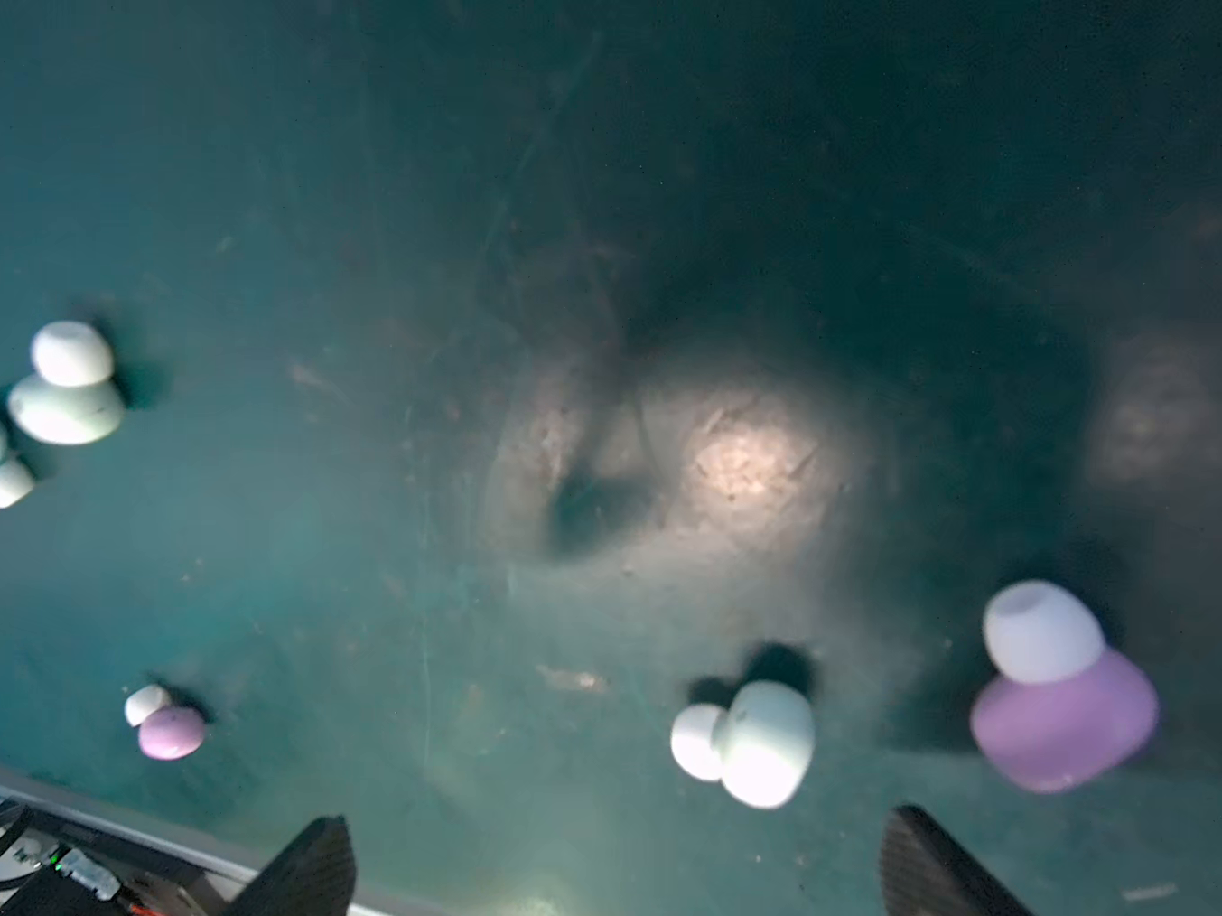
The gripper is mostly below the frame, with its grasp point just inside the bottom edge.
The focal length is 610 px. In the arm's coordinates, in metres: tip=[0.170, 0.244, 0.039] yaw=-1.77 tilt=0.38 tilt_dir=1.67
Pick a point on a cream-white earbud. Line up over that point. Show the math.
Cream-white earbud: pixel (746, 742)
Where the gripper would land: (655, 696)
Error right in the image ~ 0.018 m
Error up in the image ~ 0.010 m (as if seen from straight overhead; perspective puts the point's pixel below the landing spot)
Image right, in the arm's axes = (cos(yaw), sin(yaw)) = (cos(-1.77), sin(-1.77)) = (-0.198, -0.980)
Image up, in the arm's axes = (-sin(yaw), cos(yaw)) = (0.980, -0.198)
Move = error right * image right + error up * image up = 0.018 * (-0.198, -0.980) + 0.010 * (0.980, -0.198) = (0.006, -0.020) m
Goal = tip + move = (0.170, 0.244) + (0.006, -0.020) = (0.176, 0.224) m
Length of the move = sqrt(0.006**2 + (-0.020)**2) = 0.021 m
Lined up already (within 0.02 m)? 0.021 >= 0.02, so no
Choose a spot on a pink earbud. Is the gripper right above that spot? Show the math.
Pink earbud: pixel (1056, 703)
Where the gripper would land: (655, 696)
Error right in the image ~ 0.054 m
Error up in the image ~ 0.033 m
Image right, in the arm's axes = (cos(yaw), sin(yaw)) = (cos(-1.77), sin(-1.77)) = (-0.198, -0.980)
Image up, in the arm's axes = (-sin(yaw), cos(yaw)) = (0.980, -0.198)
Move = error right * image right + error up * image up = 0.054 * (-0.198, -0.980) + 0.033 * (0.980, -0.198) = (0.022, -0.059) m
Goal = tip + move = (0.170, 0.244) + (0.022, -0.059) = (0.192, 0.185) m
Length of the move = sqrt(0.022**2 + (-0.059)**2) = 0.063 m
Lined up (within 0.02 m)? 0.063 >= 0.02, so no
